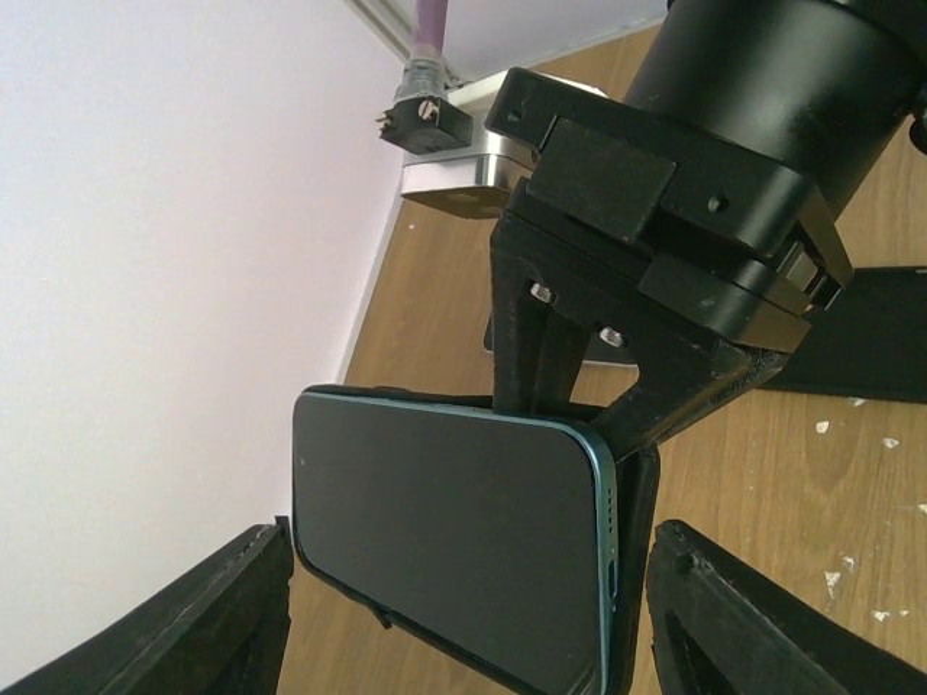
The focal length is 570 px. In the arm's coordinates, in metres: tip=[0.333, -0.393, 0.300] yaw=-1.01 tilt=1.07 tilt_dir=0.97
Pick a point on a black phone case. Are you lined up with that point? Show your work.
Black phone case: pixel (639, 471)
Going straight down, the gripper lands at: (598, 582)
Offset right in the image ≈ 0.012 m
Offset up in the image ≈ 0.025 m
Image right, in the arm's axes = (cos(yaw), sin(yaw)) = (cos(-1.01), sin(-1.01)) = (0.532, -0.847)
Image up, in the arm's axes = (-sin(yaw), cos(yaw)) = (0.847, 0.532)
Move = offset right × image right + offset up × image up = 0.012 × (0.532, -0.847) + 0.025 × (0.847, 0.532) = (0.028, 0.003) m
Goal = tip + move = (0.333, -0.393) + (0.028, 0.003) = (0.361, -0.390) m
Distance to move = √(0.028² + 0.003²) = 0.028 m
Lined up (within 0.02 m)? 0.028 ≥ 0.02, so no
